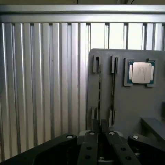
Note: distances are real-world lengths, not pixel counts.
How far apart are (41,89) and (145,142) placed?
0.251 meters

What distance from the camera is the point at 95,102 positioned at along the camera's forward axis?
28.8 cm

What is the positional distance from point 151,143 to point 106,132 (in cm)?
3.5

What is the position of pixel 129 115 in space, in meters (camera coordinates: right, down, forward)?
(0.101, 0.070, 0.287)

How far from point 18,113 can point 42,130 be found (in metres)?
0.067

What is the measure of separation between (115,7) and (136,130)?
0.871ft

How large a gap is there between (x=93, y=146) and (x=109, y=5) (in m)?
0.281

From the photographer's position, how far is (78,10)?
0.281 metres

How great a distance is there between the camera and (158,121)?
0.862 ft

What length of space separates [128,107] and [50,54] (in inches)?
8.04

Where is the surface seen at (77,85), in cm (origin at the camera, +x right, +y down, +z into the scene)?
(-1.1, 0.7, 29.7)

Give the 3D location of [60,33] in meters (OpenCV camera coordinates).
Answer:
(-0.047, -0.105, 0.292)

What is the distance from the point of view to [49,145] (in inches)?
3.50

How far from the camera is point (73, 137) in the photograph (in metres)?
0.100

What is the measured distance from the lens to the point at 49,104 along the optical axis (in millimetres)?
303

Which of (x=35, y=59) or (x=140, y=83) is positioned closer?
(x=140, y=83)

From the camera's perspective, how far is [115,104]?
0.286 m

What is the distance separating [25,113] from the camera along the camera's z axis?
308 mm

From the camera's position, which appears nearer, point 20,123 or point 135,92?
point 135,92

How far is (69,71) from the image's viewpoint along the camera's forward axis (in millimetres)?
297
